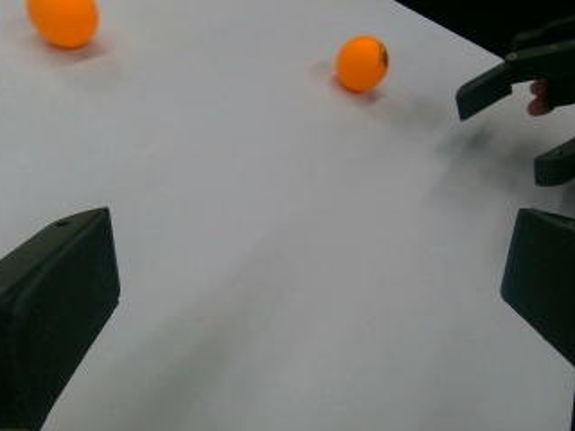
the depth at the orange ball located at (363, 58) (cm)? Answer in JSON.
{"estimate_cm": 28.5}
How broad is the orange ball located at (363, 58) (cm)? Answer in JSON.
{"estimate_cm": 3.7}
